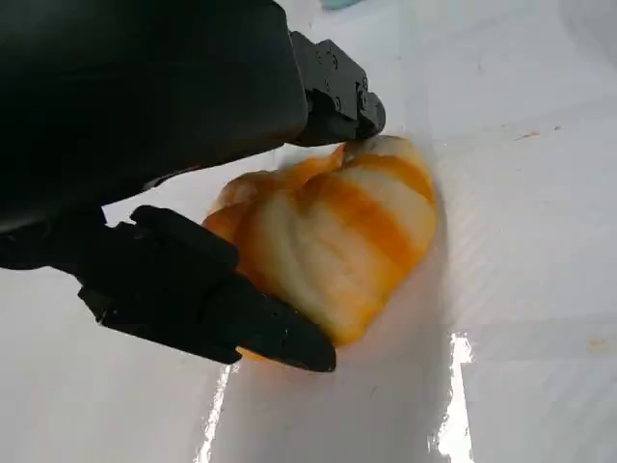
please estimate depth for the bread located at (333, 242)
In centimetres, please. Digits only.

12.6

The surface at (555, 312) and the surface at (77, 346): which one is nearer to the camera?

surface at (555, 312)

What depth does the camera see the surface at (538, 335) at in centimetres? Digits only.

11.5

